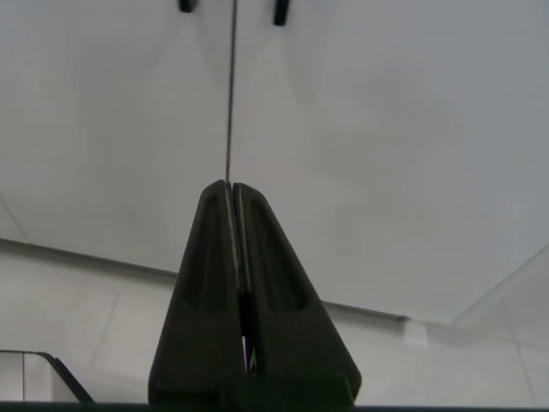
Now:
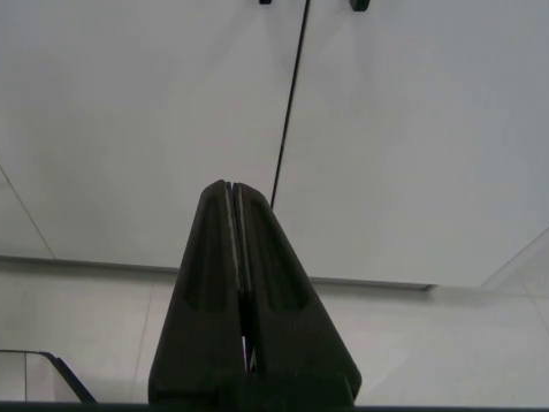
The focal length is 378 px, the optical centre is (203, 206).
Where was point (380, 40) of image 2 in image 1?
[312, 54]
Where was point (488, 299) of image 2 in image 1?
[470, 340]
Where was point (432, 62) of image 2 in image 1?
[369, 81]
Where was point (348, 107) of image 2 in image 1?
[288, 121]
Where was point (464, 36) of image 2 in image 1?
[399, 56]
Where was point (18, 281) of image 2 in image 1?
out of view
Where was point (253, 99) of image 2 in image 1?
[193, 105]
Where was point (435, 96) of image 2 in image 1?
[377, 116]
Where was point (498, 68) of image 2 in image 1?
[441, 93]
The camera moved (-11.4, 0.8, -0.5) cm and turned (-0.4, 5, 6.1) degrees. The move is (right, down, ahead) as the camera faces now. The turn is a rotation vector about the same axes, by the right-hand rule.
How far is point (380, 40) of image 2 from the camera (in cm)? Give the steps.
In image 1: (312, 54)
Lens distortion: small
With the camera's turn undone = (312, 54) rotated by (0.4, -5, -6.1) degrees = (261, 45)
Disparity in x = 261 - 380 = -119 px
Pixels from centre = 261 - 203 = 58 px
Depth = (focal length * move right - pixels from centre * move ahead) / disparity = (378 * (-11.4) - 58 * (-0.5)) / (-119) = (-4309.2 - (-29)) / (-119) = -4280.2 / (-119) = 36.0 cm
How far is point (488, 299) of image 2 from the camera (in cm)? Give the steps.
In image 1: (470, 340)
Lens distortion: small
With the camera's turn undone = (470, 340) rotated by (0.4, -5, -6.1) degrees = (434, 304)
Disparity in x = 434 - 488 = -54 px
Pixels from centre = 434 - 203 = 231 px
Depth = (focal length * move right - pixels from centre * move ahead) / disparity = (378 * (-11.4) - 231 * (-0.5)) / (-54) = (-4309.2 - (-115.5)) / (-54) = -4193.7 / (-54) = 77.7 cm
